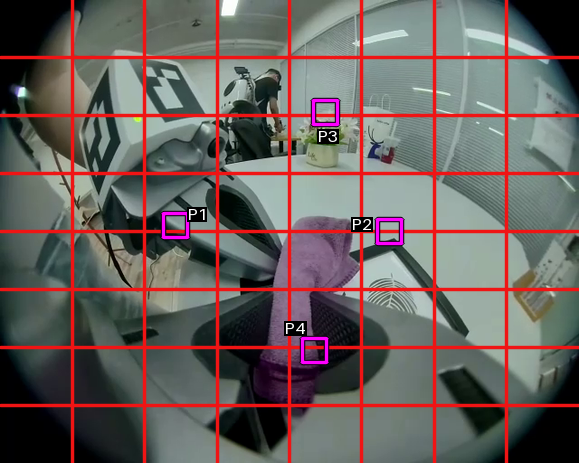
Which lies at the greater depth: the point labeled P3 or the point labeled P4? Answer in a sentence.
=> Between the point labeled P3 and the point labeled P4, the one lying at greater depth is the point labeled P3.
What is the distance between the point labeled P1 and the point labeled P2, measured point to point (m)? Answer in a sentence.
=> The real-world distance between the point labeled P1 and the point labeled P2 is approximately 0.263 meters.
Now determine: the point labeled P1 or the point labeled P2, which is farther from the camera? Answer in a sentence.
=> Of the point labeled P1 and the point labeled P2, the one with the larger depth is the point labeled P2.
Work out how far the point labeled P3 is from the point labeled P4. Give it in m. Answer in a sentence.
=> Measured point to point, the point labeled P3 and the point labeled P4 are 0.533 meters apart.
